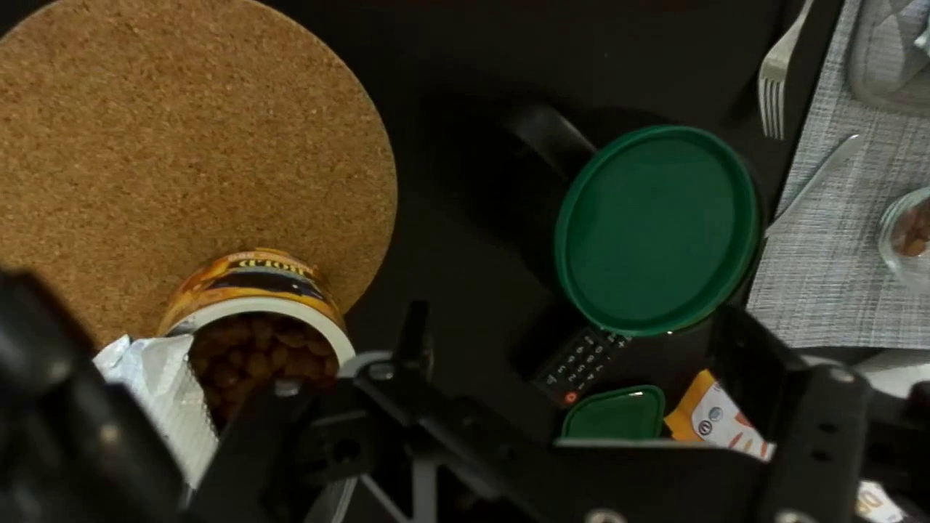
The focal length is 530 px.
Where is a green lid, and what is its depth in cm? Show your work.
Location: (657, 226)
Endpoints: (579, 308), (734, 153)
Size in pixels = sqrt((734 - 579)^2 + (308 - 153)^2) = 219 px
True size ≈ 8.7 cm
Distance from the camera = focal length * true size / size in pixels = 530 * 8.7 / 219 = 21.1 cm
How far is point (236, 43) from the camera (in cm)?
23.4
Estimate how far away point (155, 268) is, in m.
0.26
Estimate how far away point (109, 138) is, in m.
0.23
